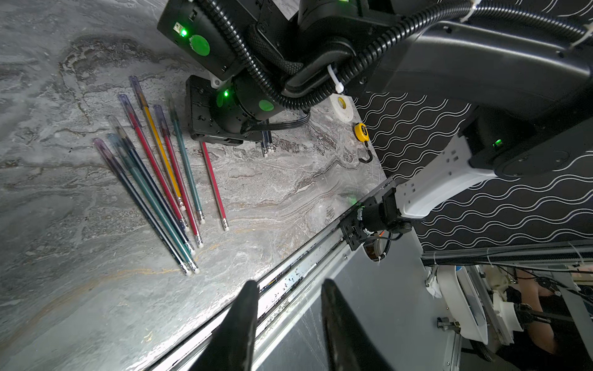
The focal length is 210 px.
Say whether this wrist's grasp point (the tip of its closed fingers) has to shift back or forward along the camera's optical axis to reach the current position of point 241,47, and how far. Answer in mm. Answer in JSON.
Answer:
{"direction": "forward", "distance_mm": 66}

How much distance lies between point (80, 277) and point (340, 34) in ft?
1.053

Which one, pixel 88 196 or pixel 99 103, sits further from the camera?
pixel 99 103

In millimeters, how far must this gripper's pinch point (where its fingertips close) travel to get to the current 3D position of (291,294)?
297

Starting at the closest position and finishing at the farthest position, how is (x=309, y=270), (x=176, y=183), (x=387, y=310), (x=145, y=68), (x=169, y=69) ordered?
(x=176, y=183) < (x=145, y=68) < (x=169, y=69) < (x=309, y=270) < (x=387, y=310)

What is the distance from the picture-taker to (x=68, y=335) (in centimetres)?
19.4

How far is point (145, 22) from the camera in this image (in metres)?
0.337

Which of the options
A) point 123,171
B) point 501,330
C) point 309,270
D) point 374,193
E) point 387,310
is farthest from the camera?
point 501,330

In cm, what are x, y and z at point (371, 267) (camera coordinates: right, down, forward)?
(20.3, 21.7, 52.3)

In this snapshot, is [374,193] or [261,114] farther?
[374,193]

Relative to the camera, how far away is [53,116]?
0.233 meters

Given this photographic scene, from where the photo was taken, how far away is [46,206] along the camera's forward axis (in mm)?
209

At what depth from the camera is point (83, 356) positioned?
0.643ft

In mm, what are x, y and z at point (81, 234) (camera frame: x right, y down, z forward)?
(-223, 59, 219)

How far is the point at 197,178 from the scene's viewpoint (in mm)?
315

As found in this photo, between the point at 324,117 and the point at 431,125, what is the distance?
1.173ft

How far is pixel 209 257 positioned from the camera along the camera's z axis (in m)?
0.292

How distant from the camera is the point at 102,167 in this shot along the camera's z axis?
24.7 cm

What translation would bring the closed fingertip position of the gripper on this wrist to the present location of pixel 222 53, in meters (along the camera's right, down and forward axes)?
(-0.055, -0.143, 0.072)

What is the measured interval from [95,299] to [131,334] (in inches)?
1.98

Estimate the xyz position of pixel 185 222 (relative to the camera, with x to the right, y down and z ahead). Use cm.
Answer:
(-14.5, 5.9, 28.2)

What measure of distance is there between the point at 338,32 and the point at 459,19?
0.088 meters

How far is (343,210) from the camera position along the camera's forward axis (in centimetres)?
52.7

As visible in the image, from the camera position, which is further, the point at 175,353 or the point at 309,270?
the point at 309,270

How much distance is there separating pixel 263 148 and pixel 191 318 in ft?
0.902

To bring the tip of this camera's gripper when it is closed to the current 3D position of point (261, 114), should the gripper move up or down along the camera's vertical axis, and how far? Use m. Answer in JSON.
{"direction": "up", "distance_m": 0.114}

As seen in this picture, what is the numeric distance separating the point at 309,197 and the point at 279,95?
0.989ft
